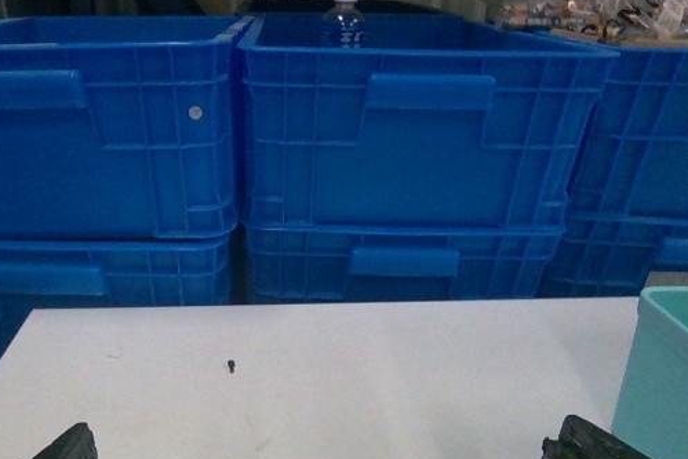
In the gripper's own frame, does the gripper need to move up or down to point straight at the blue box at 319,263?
Down.
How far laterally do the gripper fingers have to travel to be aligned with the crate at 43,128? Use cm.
Left 19.3 cm.
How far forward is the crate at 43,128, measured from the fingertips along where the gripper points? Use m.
0.374 m.
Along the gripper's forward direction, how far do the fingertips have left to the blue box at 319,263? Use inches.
16.3 in.
